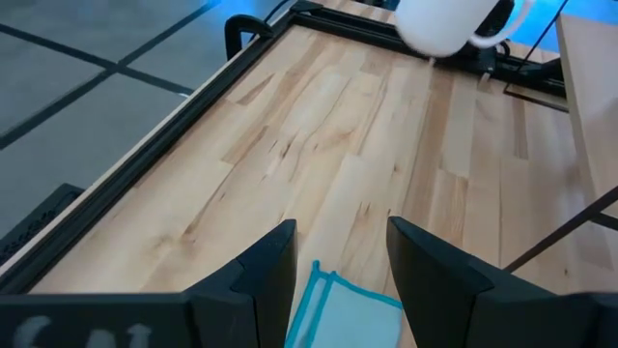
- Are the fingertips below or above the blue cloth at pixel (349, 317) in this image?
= above
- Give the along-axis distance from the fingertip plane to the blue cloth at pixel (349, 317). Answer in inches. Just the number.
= 5.4
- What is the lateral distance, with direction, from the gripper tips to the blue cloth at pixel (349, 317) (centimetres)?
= right: 2.4
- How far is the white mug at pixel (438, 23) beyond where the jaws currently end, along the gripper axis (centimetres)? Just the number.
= 24.6
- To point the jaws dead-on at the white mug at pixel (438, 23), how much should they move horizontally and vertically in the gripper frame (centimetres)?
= right: 11.5; up: 9.4
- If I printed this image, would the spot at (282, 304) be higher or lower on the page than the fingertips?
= lower
